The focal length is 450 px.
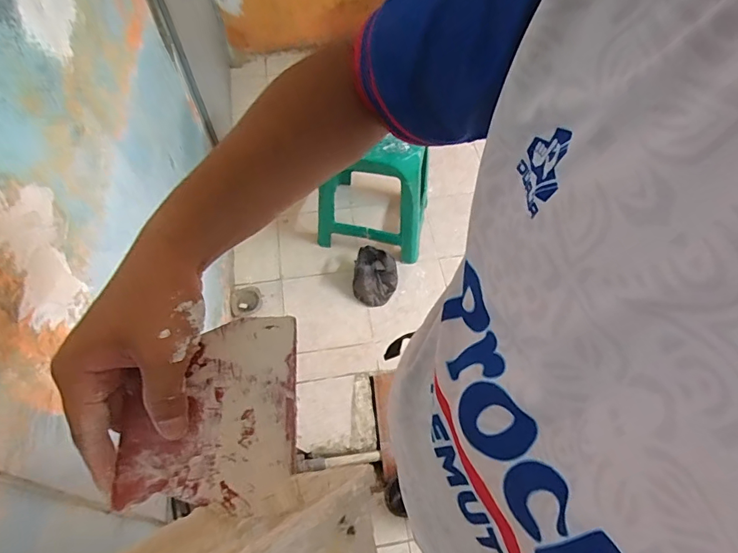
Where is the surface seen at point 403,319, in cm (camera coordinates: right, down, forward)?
(12.4, 15.7, 164.2)

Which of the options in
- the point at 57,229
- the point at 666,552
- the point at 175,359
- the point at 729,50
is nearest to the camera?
the point at 729,50

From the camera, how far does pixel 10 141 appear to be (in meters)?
0.602

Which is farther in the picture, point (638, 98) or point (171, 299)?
point (171, 299)

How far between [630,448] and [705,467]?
0.033 metres

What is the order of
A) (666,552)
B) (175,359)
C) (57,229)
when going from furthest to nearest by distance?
(57,229) → (175,359) → (666,552)

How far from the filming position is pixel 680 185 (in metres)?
0.170

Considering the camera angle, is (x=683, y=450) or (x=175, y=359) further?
(x=175, y=359)

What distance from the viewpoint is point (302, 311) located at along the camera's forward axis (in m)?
1.627

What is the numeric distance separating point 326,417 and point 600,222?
130.9cm

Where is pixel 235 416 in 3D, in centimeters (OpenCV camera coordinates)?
(-8.7, 9.1, 29.7)

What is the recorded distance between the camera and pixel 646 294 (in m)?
0.179

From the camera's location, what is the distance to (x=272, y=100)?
0.357 meters

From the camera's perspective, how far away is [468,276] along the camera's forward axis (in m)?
0.318

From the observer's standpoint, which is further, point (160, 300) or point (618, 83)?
point (160, 300)

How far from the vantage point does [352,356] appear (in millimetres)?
1527

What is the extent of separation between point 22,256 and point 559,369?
65.6 centimetres

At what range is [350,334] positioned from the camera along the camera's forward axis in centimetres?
157.7

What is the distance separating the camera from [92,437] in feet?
0.854

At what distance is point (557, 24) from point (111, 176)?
0.898m

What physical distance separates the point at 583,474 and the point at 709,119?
0.170 m

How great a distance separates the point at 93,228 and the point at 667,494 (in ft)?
2.744

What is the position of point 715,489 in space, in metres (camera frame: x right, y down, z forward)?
(0.127, 0.078, 0.165)
